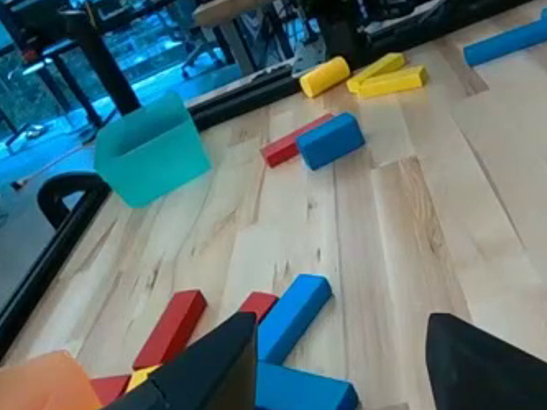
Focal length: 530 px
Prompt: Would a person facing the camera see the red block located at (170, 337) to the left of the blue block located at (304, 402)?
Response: no

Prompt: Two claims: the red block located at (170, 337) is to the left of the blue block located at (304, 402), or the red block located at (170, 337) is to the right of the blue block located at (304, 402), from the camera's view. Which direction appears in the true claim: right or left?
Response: left

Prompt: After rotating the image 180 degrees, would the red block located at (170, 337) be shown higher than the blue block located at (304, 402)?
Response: no

